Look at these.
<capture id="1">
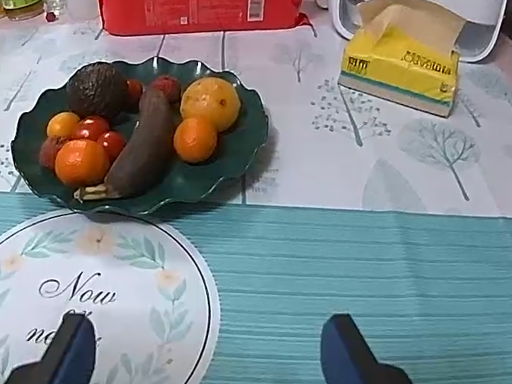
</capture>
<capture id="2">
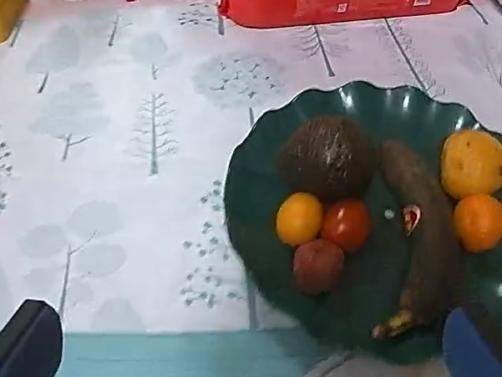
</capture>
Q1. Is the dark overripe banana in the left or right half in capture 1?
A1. left

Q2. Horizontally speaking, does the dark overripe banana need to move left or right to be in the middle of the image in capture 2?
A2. left

